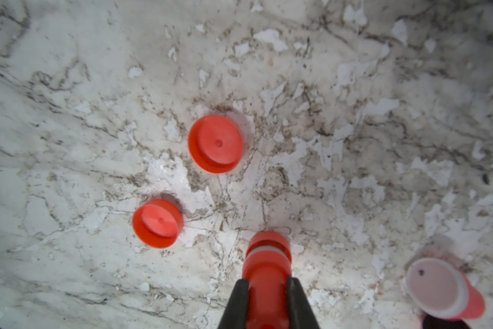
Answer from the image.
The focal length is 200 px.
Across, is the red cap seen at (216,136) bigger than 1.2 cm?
Yes

